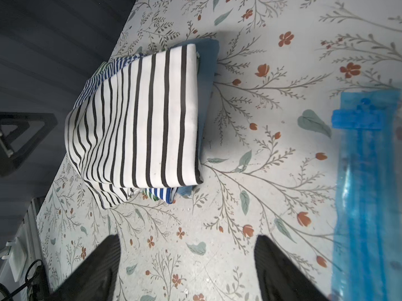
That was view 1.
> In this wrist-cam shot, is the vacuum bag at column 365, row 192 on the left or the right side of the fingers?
right
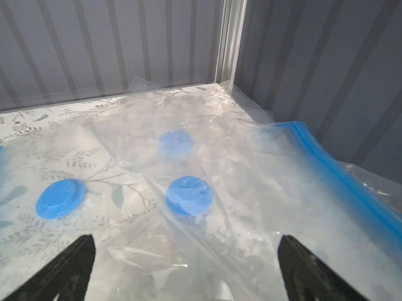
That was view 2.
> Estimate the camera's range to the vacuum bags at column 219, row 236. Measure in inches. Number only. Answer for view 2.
8.3
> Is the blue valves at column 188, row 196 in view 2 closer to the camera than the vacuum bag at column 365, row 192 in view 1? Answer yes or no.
No
